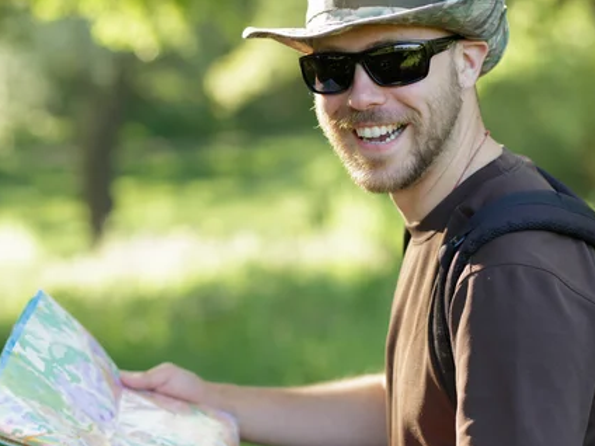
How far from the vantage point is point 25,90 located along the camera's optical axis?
17.0 m

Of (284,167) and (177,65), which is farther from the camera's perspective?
(284,167)

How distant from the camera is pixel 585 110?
13.3 metres

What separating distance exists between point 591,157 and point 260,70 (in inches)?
181

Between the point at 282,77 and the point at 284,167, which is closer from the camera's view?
the point at 282,77

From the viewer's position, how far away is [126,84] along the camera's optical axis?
19.9 meters

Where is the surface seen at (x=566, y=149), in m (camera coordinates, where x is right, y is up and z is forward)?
(3.31, 0.91, 13.59)

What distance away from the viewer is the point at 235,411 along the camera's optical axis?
2574 millimetres

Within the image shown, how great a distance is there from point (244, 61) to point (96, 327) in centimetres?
733

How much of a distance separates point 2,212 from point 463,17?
30.8 meters

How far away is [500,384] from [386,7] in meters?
0.76

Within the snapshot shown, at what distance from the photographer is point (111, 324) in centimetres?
949

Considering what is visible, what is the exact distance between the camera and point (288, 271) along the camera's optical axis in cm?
1244

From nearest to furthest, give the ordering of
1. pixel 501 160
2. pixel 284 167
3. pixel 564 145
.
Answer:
pixel 501 160, pixel 564 145, pixel 284 167

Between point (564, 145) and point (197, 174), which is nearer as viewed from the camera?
point (564, 145)

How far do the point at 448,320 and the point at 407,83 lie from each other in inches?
19.7

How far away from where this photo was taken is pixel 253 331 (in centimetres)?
935

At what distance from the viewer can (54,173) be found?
1482 inches

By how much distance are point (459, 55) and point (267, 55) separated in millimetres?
12989

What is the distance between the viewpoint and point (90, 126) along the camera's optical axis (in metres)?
20.9

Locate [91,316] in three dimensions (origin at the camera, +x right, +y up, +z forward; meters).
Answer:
(-1.84, -0.83, 9.91)

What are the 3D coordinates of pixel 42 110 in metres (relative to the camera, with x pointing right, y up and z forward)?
(-4.34, 1.92, 18.93)

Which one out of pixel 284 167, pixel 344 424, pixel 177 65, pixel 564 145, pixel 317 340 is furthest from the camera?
pixel 284 167
